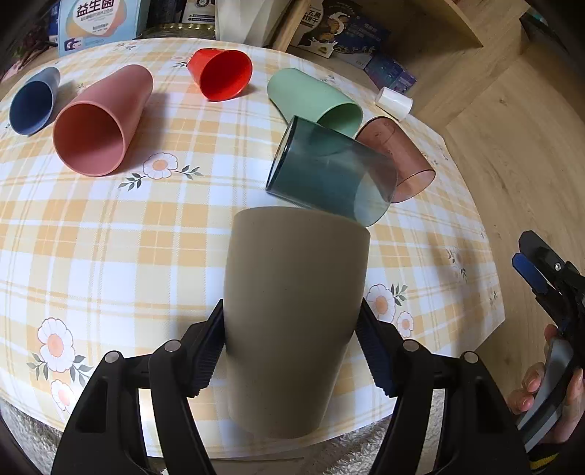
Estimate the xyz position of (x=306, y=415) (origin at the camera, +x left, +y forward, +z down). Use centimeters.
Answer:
(-0.7, 7.9, 7.8)

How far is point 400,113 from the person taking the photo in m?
0.373

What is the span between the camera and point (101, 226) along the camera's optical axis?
0.388ft

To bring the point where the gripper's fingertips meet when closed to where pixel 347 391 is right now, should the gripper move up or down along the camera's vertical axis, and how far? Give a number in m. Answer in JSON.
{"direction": "down", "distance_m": 0.080}

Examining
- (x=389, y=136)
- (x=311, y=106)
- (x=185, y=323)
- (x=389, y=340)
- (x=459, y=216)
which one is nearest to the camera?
(x=389, y=340)

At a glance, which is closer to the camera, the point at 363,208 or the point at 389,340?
the point at 389,340

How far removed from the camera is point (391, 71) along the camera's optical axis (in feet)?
1.568

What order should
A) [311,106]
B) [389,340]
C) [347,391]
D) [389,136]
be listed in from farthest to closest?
1. [389,136]
2. [311,106]
3. [347,391]
4. [389,340]

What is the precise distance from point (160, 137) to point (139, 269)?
12.3 cm

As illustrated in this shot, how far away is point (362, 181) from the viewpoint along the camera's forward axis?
6.08 inches

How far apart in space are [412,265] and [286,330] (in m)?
0.201

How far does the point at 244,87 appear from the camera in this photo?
0.238 meters

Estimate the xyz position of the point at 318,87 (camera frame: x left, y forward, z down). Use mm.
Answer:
(-27, 184, -153)

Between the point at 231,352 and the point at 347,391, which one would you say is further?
the point at 347,391

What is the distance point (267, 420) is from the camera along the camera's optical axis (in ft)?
0.250

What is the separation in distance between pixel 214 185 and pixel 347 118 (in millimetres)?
159

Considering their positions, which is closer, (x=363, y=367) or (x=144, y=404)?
(x=144, y=404)

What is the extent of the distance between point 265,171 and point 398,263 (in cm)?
16.1

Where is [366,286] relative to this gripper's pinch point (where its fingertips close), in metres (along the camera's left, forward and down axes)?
(-0.067, 0.057, 0.004)

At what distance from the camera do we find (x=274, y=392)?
2.99 inches

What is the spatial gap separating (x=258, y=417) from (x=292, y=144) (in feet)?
0.506

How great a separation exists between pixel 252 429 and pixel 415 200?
1.049 feet

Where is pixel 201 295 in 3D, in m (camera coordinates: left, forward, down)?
(0.057, 0.133, 0.033)

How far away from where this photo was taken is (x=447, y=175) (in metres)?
0.406

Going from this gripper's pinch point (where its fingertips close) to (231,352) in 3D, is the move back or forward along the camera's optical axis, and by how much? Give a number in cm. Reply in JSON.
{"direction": "back", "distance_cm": 4.5}

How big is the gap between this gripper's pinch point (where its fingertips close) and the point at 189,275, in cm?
6.7

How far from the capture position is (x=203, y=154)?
174mm
